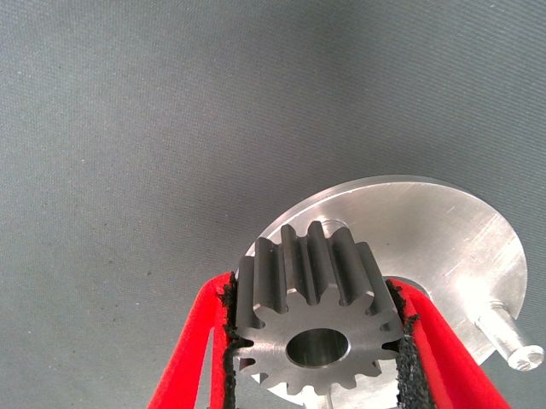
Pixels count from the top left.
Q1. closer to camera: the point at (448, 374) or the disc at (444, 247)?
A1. point at (448, 374)

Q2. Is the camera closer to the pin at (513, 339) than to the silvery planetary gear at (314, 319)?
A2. No

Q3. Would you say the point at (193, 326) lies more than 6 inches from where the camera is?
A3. No

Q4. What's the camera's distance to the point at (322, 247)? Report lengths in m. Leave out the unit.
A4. 0.083

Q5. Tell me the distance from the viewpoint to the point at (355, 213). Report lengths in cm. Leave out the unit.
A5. 12.4

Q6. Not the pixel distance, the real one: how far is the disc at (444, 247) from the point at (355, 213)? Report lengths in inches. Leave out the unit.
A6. 1.6

